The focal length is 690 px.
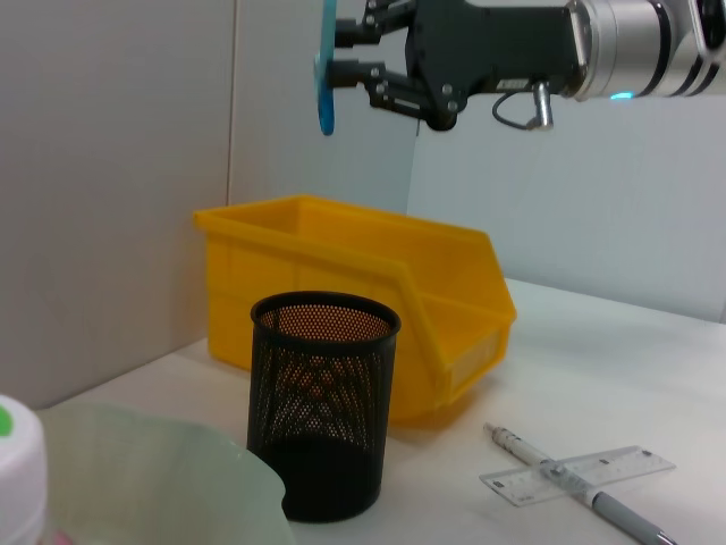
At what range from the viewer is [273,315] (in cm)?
40.6

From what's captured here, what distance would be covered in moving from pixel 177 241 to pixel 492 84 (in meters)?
0.27

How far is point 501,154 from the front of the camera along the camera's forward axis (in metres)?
0.87

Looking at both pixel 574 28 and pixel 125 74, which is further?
pixel 125 74

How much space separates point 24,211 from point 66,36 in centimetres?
10.8

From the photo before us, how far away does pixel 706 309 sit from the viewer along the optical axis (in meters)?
0.80

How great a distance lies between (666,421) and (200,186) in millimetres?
406

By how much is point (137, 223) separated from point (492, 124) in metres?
0.52

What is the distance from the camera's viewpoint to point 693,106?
0.77m

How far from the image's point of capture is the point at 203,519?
31.8 cm

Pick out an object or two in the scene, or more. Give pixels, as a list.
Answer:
- blue scissors [326,108]

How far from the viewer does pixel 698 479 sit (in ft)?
1.49

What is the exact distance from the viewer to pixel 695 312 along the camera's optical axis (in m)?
0.81

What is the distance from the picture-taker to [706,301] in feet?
2.62

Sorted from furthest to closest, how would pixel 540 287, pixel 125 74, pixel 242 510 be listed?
1. pixel 540 287
2. pixel 125 74
3. pixel 242 510

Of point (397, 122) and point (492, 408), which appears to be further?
point (397, 122)

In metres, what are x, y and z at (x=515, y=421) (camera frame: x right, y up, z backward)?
(0.117, -0.108, -0.508)

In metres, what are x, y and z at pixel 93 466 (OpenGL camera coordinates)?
(-0.130, -0.095, -0.345)
